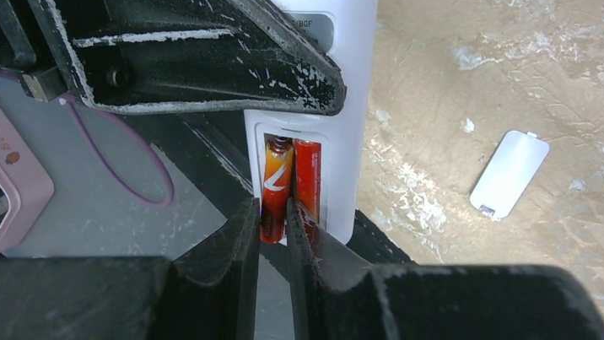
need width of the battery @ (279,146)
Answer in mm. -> I'd say 10 mm.
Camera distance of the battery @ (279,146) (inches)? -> 5.2 in.
